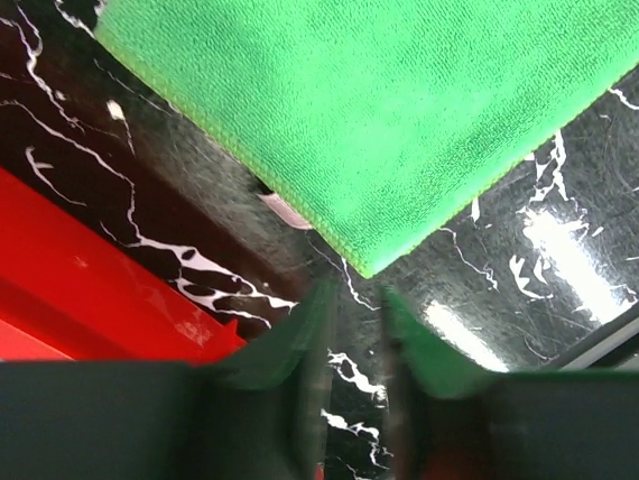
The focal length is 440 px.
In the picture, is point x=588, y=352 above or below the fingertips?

Below.

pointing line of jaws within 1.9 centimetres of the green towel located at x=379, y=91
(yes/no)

No.

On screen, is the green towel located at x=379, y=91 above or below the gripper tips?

Above.

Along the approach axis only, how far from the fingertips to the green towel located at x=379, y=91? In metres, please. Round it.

Roughly 0.06 metres.

